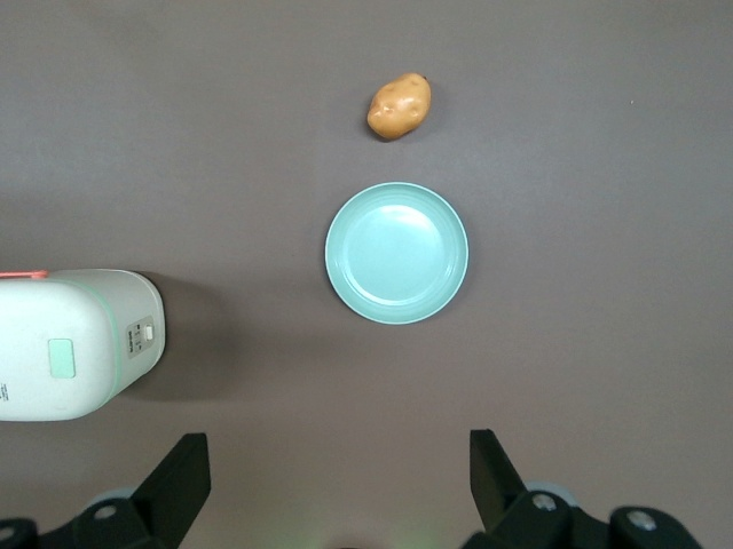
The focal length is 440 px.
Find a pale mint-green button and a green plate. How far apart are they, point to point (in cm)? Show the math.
Pale mint-green button: at (60, 348), depth ≈ 47.2 cm
Green plate: at (395, 243), depth ≈ 62.6 cm
Offset across the image ≈ 39.1 cm
Depth offset = 62.6 - 47.2 = 15.4 cm
Distance = sqrt(offset across the image^2 + depth offset^2) = sqrt(39.1^2 + 15.4^2) = 42.0 cm
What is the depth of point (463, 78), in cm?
60.5
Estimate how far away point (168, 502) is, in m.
0.111
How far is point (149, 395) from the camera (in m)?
0.669
